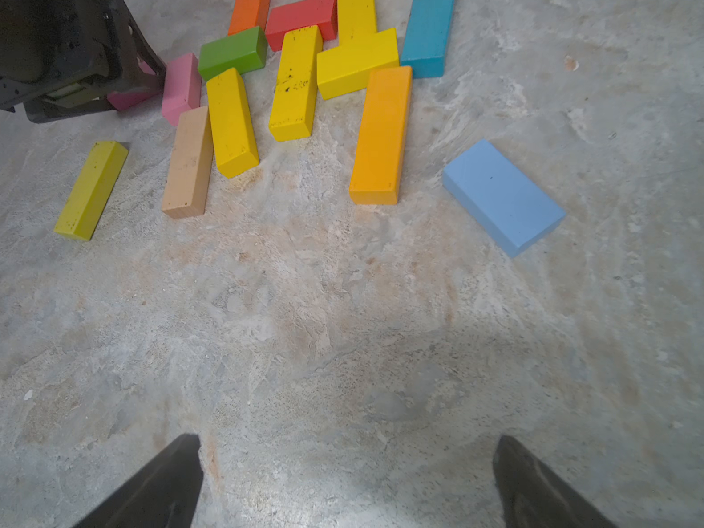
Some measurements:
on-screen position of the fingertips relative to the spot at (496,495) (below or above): above
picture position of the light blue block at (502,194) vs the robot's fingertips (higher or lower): higher
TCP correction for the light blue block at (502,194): 0.084m right / 0.052m up
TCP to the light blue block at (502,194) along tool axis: 0.100m
